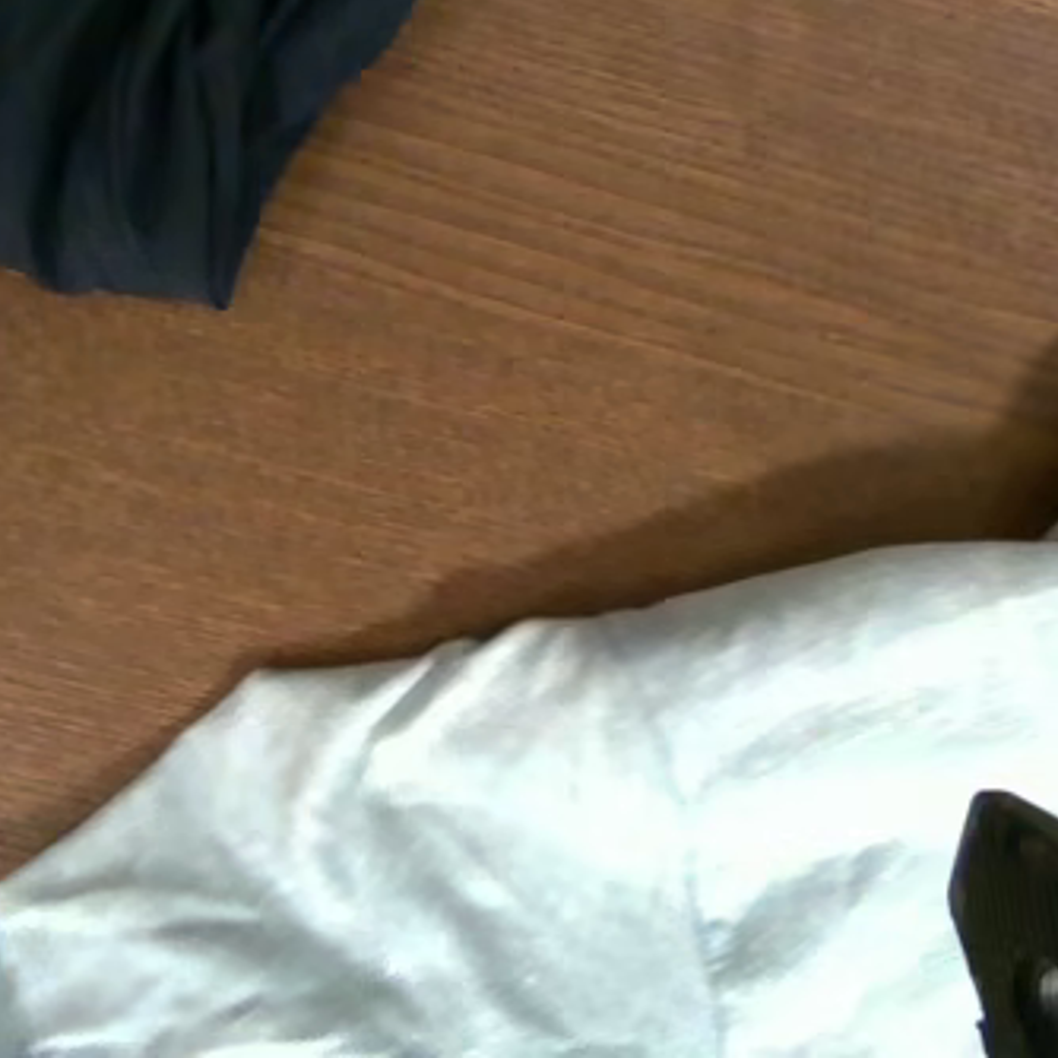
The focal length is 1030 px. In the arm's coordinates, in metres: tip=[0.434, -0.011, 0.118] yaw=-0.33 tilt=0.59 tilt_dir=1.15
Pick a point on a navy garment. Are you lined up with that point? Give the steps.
Navy garment: at (52, 109)
Spot straight below the gripper: (422, 723)
Gap right in the picture ≈ -0.074 m
Gap up in the picture ≈ 0.117 m
Picture right, in the arm's axes = (cos(yaw), sin(yaw)) = (cos(-0.33), sin(-0.33)) = (0.946, -0.324)
Picture up, in the arm's axes = (-sin(yaw), cos(yaw)) = (0.324, 0.946)
Move = gap right × picture right + gap up × picture up = -0.074 × (0.946, -0.324) + 0.117 × (0.324, 0.946) = (-0.032, 0.135) m
Goal = tip + move = (0.434, -0.011) + (-0.032, 0.135) = (0.402, 0.124) m
Distance to move = √((-0.032)² + 0.135²) = 0.139 m
Lined up (within 0.02 m)? 0.139 ≥ 0.02, so no
